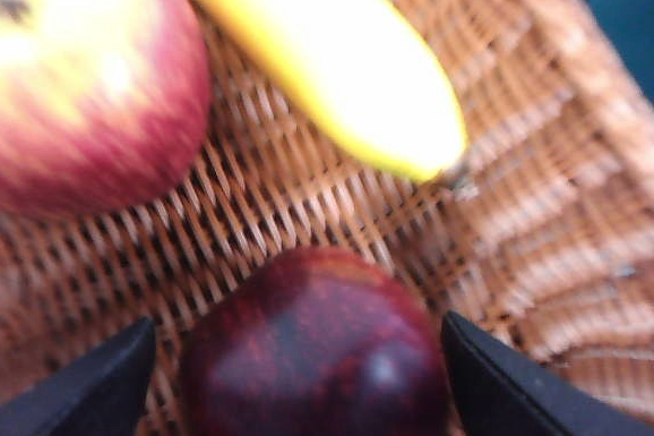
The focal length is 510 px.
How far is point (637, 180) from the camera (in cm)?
11.8
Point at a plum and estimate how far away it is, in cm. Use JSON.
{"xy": [313, 368], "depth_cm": 9.8}
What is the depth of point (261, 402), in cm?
9.9
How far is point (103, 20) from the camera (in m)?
0.105
